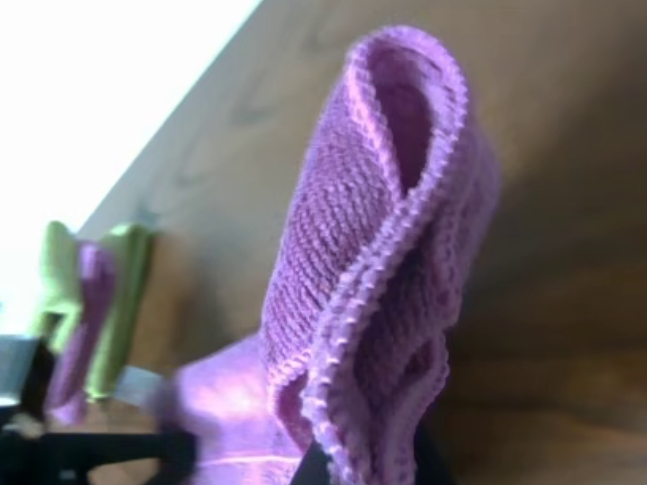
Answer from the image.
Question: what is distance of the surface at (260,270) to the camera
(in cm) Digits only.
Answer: 29.5

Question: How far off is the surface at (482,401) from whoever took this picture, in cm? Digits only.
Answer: 15.6

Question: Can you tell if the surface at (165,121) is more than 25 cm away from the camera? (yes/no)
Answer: yes

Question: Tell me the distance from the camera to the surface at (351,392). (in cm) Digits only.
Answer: 8.2

